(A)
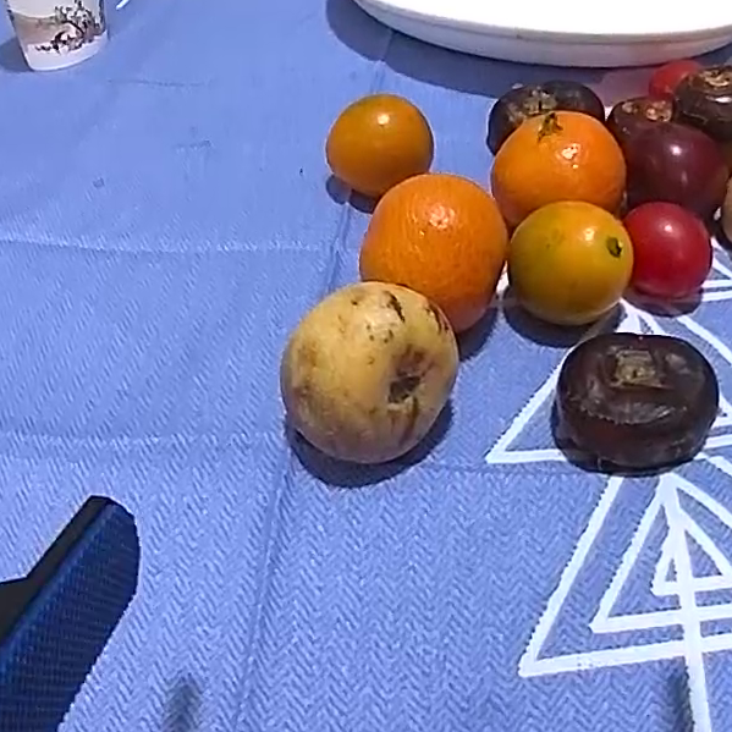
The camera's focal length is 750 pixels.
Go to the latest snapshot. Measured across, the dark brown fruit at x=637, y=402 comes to 0.04 metres.
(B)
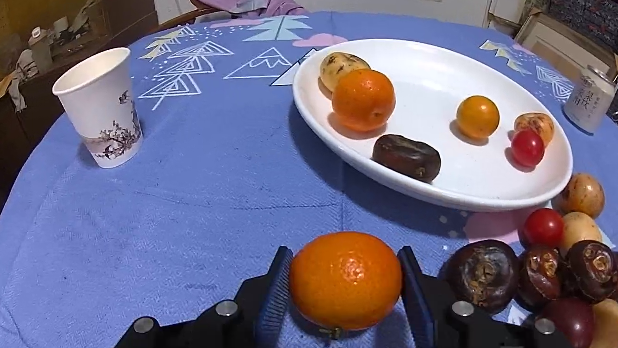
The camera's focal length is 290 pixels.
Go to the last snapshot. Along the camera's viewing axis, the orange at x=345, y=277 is 0.10 metres out.
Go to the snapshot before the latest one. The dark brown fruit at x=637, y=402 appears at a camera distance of 0.18 metres.
